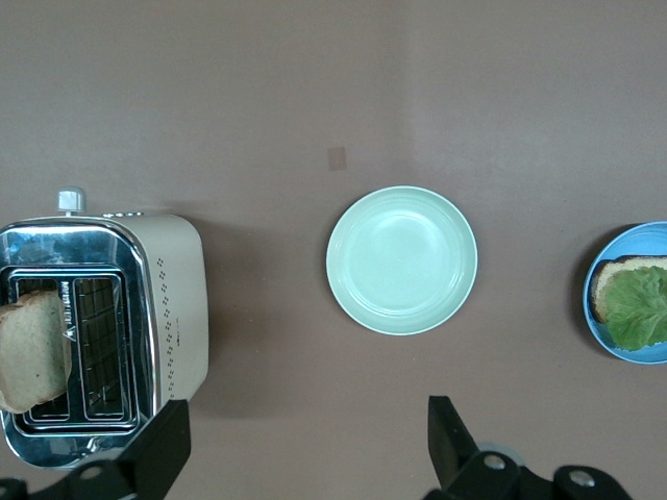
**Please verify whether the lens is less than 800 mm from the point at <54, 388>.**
Yes.

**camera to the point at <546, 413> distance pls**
About 585 mm.

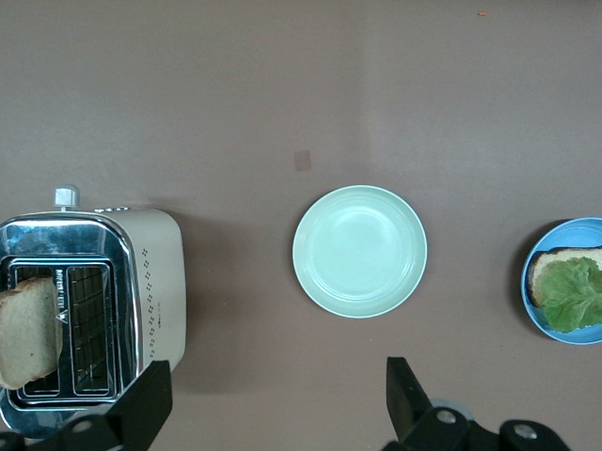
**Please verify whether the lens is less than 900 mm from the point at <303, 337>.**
Yes.

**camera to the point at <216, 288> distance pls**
About 560 mm.

